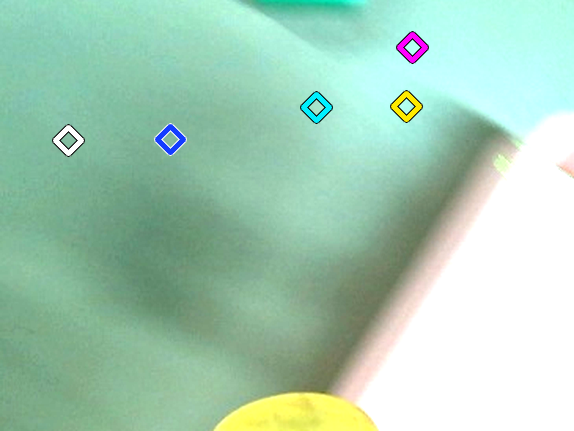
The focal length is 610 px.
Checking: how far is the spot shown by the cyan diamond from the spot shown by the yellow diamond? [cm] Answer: 4.7 centimeters
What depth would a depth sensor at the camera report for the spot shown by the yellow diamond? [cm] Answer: 32.2 centimeters
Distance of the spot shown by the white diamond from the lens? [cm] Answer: 34.3 centimeters
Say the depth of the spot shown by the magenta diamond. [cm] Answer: 31.7 centimeters
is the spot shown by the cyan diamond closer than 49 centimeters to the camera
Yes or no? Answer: yes
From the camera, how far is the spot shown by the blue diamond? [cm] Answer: 33.8 centimeters
